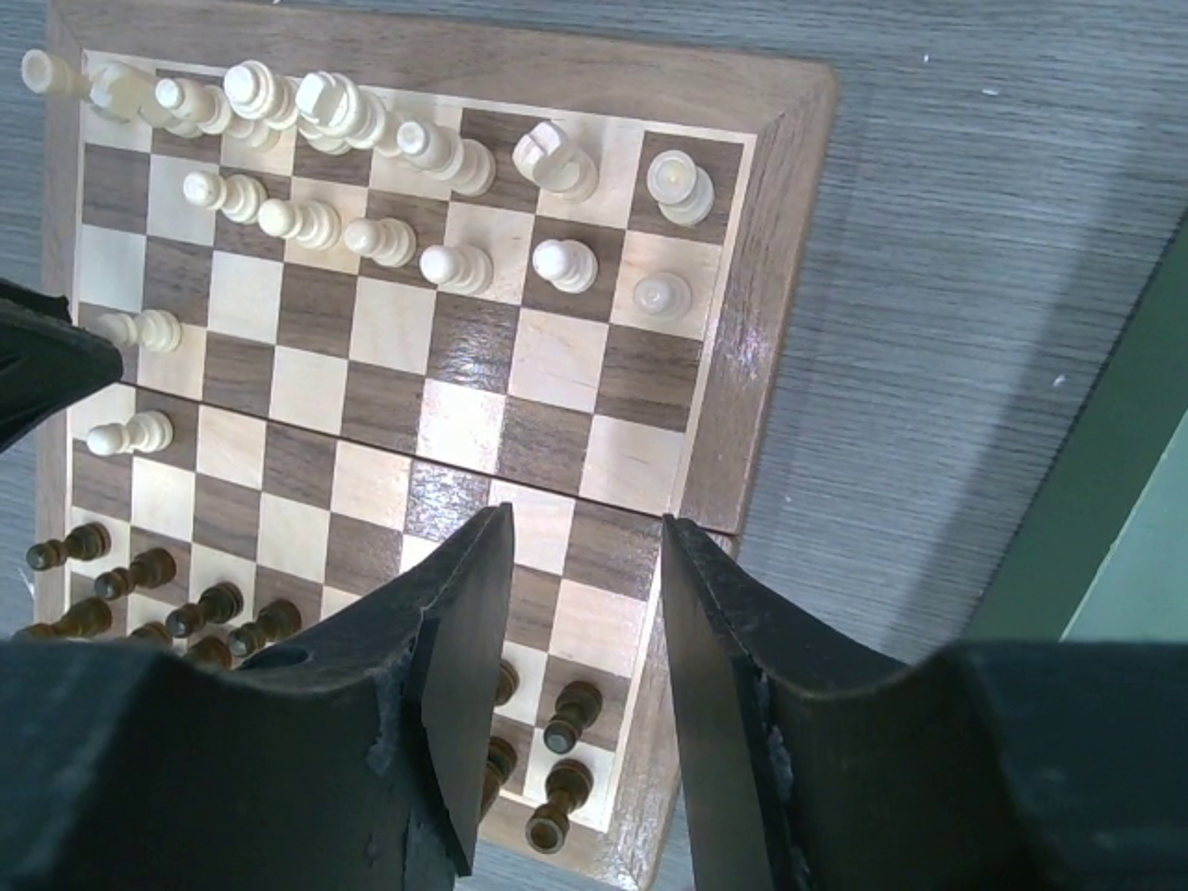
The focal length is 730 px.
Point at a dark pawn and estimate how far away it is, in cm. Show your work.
Position in the image: (580, 704)
Opposite edges: (549, 749), (592, 685)
Size in the image = √((592 - 549)² + (749 - 685)²) = 77 px
Actual size ≈ 2.7 cm
Distance from the camera = focal length · actual size / size in the image = 730 · 2.7 / 77 = 25.6 cm
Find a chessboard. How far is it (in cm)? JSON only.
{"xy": [353, 403], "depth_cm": 25.9}
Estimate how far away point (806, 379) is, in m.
0.24
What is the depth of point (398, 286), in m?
0.25
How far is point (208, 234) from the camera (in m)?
0.26
